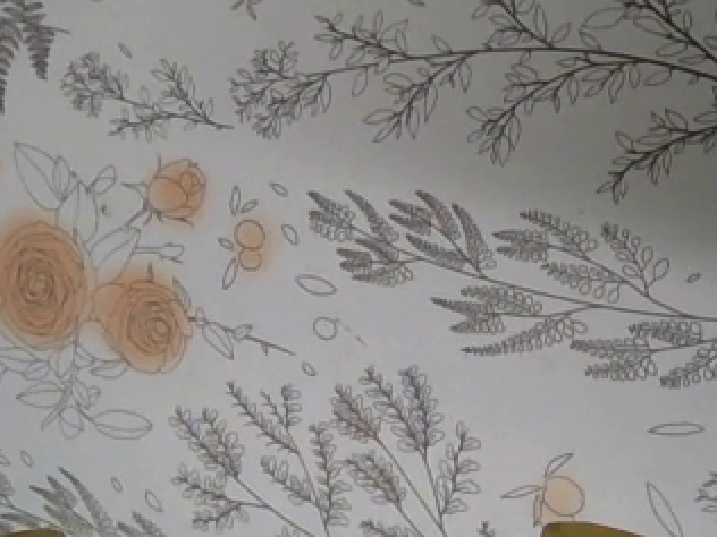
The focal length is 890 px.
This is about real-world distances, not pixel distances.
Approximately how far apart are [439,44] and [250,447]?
0.381ft

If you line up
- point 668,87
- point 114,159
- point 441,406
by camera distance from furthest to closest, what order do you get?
point 114,159
point 441,406
point 668,87

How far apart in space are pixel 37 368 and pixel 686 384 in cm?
18.2

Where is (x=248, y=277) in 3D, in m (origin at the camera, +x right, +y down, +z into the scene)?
(-0.030, 0.002, 0.237)

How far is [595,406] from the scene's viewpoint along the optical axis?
0.205 metres

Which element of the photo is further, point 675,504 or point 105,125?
point 105,125

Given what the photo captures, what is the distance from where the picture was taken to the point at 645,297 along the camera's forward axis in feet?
0.655

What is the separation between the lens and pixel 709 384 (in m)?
0.196

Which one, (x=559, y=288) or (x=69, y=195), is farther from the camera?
(x=69, y=195)

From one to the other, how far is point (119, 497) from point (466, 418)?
108 millimetres

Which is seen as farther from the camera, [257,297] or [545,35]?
[257,297]

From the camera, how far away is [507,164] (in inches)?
8.23

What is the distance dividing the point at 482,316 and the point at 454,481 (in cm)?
4.1

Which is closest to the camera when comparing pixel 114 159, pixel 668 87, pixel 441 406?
pixel 668 87

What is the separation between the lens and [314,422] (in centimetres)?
23.2

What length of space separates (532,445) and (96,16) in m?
0.168

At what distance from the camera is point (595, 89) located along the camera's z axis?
0.659ft

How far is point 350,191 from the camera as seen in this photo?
0.224 m

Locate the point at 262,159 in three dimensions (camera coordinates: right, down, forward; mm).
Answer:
(-26, -29, 233)

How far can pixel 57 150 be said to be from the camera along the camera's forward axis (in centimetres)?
25.9

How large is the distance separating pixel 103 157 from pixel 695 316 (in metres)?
0.163

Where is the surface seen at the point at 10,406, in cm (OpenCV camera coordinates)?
(-10.9, 4.3, 27.1)

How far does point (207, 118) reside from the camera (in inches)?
9.39
